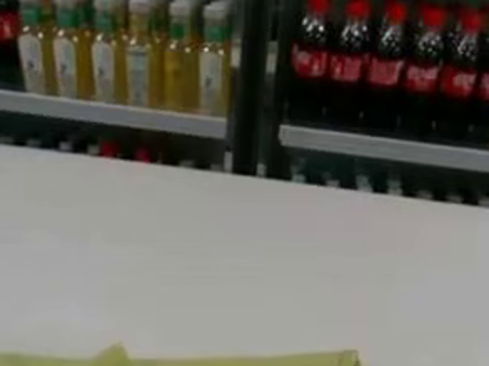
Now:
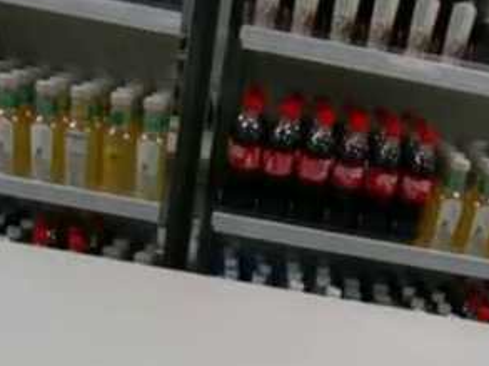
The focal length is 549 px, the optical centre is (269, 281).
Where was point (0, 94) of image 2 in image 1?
[59, 14]
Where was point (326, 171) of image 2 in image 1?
[397, 73]
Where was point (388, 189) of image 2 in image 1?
[465, 90]
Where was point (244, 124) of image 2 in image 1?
[309, 28]
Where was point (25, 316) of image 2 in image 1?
[115, 224]
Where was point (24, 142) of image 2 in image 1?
[86, 64]
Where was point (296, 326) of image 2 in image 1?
[383, 227]
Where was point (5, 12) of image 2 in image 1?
out of view
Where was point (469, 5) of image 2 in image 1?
out of view
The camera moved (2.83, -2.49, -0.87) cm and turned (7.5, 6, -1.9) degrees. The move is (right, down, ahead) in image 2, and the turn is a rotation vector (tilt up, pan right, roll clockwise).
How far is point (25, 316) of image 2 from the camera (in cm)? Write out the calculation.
Match in image 1: (115, 224)
Lens distortion: small
With the camera's turn undone = (115, 224) rotated by (-7.5, -6, 1.9) degrees = (53, 289)
Disparity in x = 53 - 25 = 28 px
Pixels from centre = 53 - 269 = -216 px
Depth = (focal length × move right - pixels from centre × move ahead) / disparity = (549 × 2.83 - (-216) × (-0.87)) / 28 = (1553.67 - 187.92) / 28 = 1365.75 / 28 = 48.8 cm
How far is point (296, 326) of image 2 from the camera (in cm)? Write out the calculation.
Match in image 1: (383, 227)
Lens distortion: small
With the camera's turn undone = (383, 227) rotated by (-7.5, -6, 1.9) degrees = (324, 302)
Disparity in x = 324 - 296 = 28 px
Pixels from centre = 324 - 269 = 55 px
Depth = (focal length × move right - pixels from centre × move ahead) / disparity = (549 × 2.83 - 55 × (-0.87)) / 28 = (1553.67 - (-47.85)) / 28 = 1601.52 / 28 = 57.2 cm
